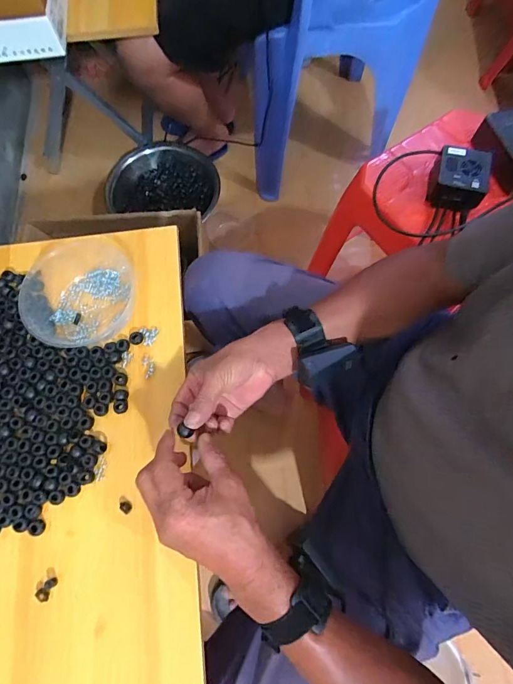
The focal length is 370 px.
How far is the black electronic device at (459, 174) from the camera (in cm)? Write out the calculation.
Edge pixels: (464, 147), (454, 211)
True span: about 9.8 cm
Apparent span = sqrt((464 - 454)^2 + (211 - 147)^2) = 65 px
Distance = focal length * true span / apparent span = 370 * 9.8 / 65 = 55.8 cm
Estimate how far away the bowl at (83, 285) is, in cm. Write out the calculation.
Edge pixels: (18, 294), (133, 293)
True span: about 15.2 cm
Apparent span = sqrt((133 - 18)^2 + (294 - 293)^2) = 115 px
Distance = focal length * true span / apparent span = 370 * 15.2 / 115 = 48.9 cm
